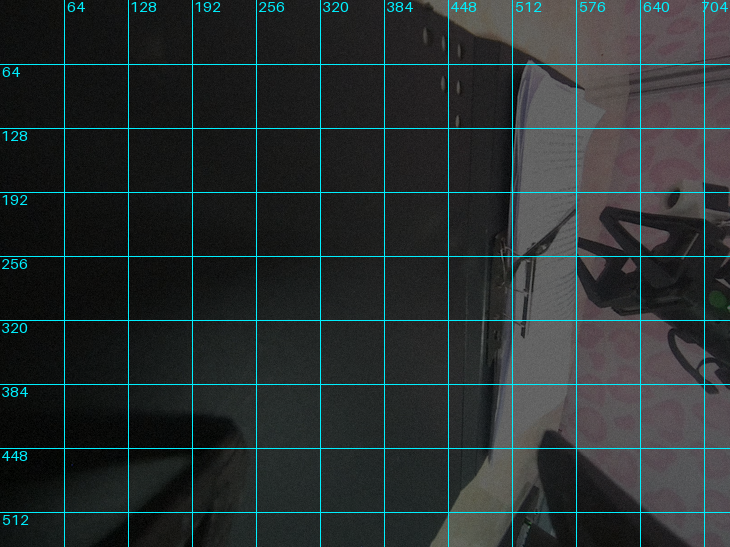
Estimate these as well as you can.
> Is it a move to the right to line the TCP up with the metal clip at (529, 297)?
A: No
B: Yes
B
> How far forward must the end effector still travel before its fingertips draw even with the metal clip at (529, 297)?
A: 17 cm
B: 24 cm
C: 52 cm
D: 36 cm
A
